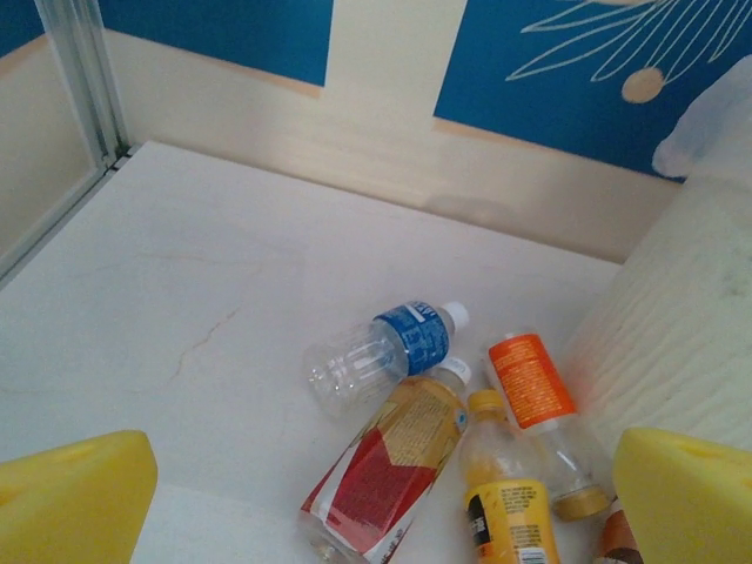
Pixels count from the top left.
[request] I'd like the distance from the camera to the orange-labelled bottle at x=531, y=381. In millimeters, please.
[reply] It's about 389 mm away.
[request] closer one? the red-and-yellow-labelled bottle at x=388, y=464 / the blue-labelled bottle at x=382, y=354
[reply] Should be the red-and-yellow-labelled bottle.
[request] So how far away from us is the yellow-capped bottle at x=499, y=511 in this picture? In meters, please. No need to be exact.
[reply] Its depth is about 0.32 m.
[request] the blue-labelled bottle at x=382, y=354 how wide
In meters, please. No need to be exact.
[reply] Maybe 0.06 m.
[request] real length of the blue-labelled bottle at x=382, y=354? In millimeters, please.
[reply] It's 161 mm long.
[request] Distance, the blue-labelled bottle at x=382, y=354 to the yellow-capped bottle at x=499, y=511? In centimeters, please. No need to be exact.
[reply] Best guess: 14 cm.
